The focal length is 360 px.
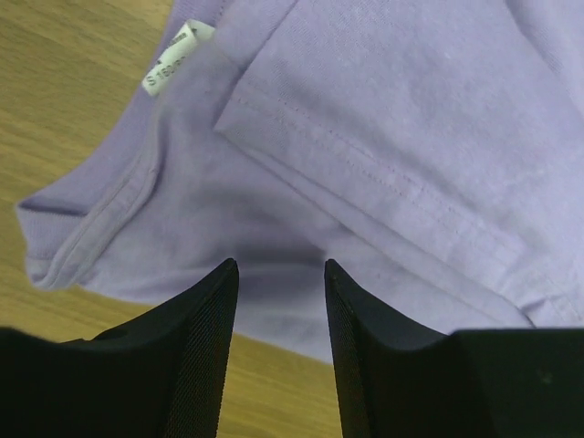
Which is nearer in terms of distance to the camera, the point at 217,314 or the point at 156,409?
the point at 156,409

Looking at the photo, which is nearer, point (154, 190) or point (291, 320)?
point (154, 190)

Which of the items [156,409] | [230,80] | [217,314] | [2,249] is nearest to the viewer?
[156,409]

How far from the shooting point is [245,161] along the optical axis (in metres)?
0.140

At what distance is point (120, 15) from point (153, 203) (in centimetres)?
6.8

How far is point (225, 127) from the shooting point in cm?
13.4

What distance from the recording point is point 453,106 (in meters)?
0.136

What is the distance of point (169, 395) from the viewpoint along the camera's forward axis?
6.5 centimetres

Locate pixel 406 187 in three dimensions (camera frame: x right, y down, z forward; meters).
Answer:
(0.046, -0.015, 0.146)

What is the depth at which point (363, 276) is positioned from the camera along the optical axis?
16.1 centimetres

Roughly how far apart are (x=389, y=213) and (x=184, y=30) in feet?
0.334

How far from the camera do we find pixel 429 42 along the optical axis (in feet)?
0.420

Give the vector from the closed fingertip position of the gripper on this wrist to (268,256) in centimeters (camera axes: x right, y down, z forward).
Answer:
(-0.5, -0.4, 0.7)

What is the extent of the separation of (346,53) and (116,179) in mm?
100

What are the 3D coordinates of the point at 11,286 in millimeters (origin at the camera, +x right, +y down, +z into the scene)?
(-128, 28, 160)

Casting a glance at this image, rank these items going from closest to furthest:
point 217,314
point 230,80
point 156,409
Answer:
point 156,409 → point 217,314 → point 230,80

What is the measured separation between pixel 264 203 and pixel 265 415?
0.414 feet

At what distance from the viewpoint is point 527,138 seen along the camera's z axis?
142mm

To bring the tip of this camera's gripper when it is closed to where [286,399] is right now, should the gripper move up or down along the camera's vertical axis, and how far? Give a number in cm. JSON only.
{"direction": "down", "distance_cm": 7.8}

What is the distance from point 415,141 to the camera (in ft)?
0.459

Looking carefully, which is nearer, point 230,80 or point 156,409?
point 156,409

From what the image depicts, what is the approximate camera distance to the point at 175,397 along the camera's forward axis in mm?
68

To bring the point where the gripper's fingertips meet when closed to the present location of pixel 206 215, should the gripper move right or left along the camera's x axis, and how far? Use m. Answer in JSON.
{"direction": "left", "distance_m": 0.030}

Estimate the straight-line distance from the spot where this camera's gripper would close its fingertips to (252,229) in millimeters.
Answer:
20

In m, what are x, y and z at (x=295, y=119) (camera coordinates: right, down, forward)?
(0.000, -0.040, 0.136)

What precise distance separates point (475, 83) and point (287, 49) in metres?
0.072

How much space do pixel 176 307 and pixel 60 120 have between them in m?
0.095
